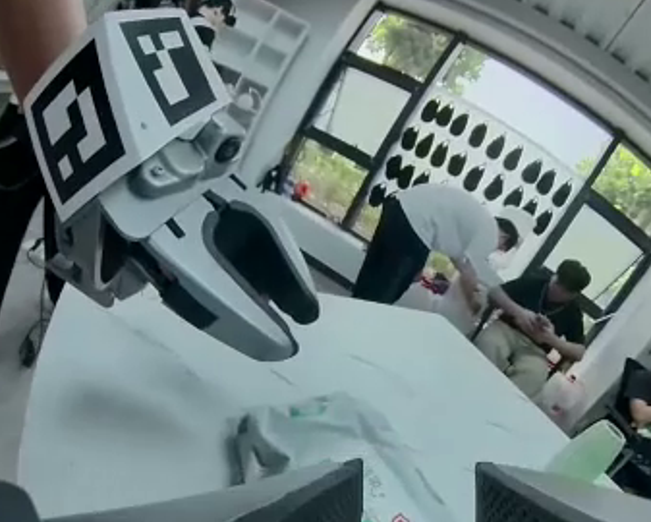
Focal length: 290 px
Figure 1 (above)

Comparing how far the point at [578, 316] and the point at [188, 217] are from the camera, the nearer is the point at [188, 217].
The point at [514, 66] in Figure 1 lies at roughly 2.10 metres from the camera.
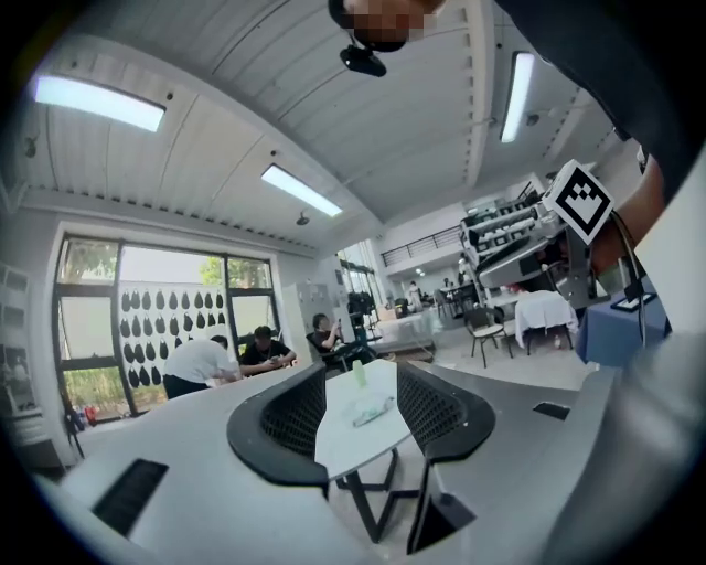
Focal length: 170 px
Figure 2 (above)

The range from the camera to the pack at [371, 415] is 0.51 metres.
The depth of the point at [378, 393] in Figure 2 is 0.70 metres.
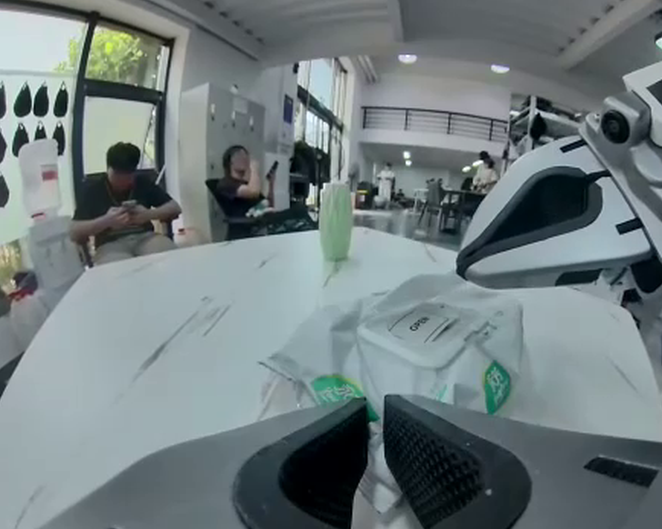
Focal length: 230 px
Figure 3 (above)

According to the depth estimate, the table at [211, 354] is 0.17 metres from the camera.
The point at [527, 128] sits 1.71 metres from the camera.
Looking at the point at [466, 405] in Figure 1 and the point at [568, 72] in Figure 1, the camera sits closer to the point at [466, 405] in Figure 1.
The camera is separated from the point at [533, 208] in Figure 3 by 0.10 metres.
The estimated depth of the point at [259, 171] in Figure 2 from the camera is 1.48 metres.
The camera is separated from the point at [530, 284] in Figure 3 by 0.09 metres.
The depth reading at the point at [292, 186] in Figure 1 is 3.17 metres.
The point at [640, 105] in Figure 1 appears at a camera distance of 1.34 metres.
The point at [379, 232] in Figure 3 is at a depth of 0.66 metres.
